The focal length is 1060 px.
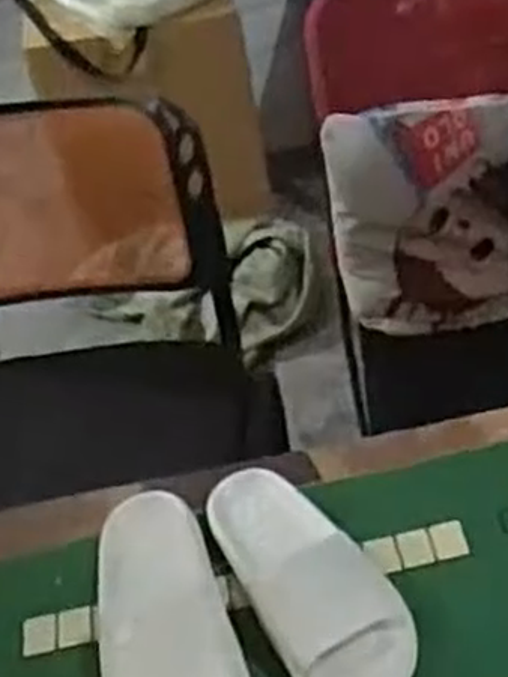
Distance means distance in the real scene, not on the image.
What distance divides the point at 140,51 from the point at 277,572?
4.428 ft

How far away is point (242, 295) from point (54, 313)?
43.8cm

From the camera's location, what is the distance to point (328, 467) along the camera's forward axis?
0.989 meters

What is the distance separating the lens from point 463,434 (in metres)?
1.009

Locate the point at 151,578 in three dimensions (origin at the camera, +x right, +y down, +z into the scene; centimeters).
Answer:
(-8.2, 19.1, 84.0)

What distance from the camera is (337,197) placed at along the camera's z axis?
1.400 m

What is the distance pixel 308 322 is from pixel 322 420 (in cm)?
26.6

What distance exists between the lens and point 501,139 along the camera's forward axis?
1371 millimetres

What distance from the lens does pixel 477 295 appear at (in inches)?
55.39

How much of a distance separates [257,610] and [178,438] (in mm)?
493

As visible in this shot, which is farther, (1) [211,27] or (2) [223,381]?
(1) [211,27]

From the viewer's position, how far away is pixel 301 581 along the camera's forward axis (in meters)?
0.852

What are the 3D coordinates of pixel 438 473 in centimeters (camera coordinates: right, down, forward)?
(16.6, 12.1, 94.1)

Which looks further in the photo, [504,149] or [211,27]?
[211,27]

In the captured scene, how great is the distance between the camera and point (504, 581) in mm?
843

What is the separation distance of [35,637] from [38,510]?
158mm

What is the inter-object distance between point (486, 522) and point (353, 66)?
1163 mm

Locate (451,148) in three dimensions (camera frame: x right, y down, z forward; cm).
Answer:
(25.2, -24.0, 136.1)

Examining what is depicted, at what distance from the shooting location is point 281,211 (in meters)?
2.164

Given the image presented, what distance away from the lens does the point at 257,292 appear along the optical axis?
79.80 inches
